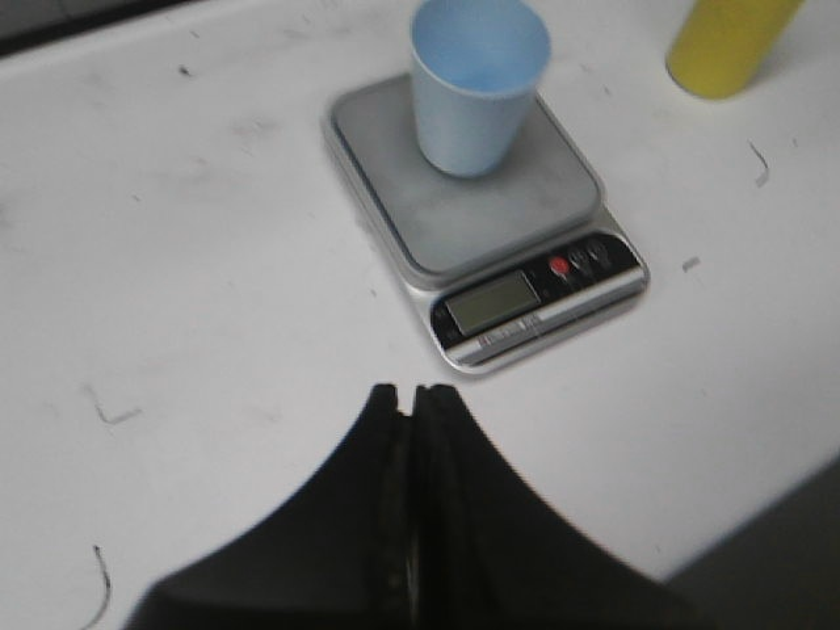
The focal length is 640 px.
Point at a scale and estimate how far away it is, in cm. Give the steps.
Position in the image: (512, 259)
Edge pixels: (388, 253), (577, 152)
Size in the image = sqrt((577 - 388)**2 + (253 - 152)**2) = 214 px
Real size ~ 14.2 cm
Depth = focal length * real size / size in the image = 640 * 14.2 / 214 = 42.5 cm
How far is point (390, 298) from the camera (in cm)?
40.1
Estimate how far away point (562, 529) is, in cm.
7.4
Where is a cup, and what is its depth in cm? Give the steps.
Position in the image: (482, 51)
Edge pixels: (412, 88), (534, 88)
Size in the image = 534 - 412 = 122 px
Real size ~ 6.6 cm
Depth = focal length * real size / size in the image = 640 * 6.6 / 122 = 34.6 cm
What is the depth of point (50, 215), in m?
0.406
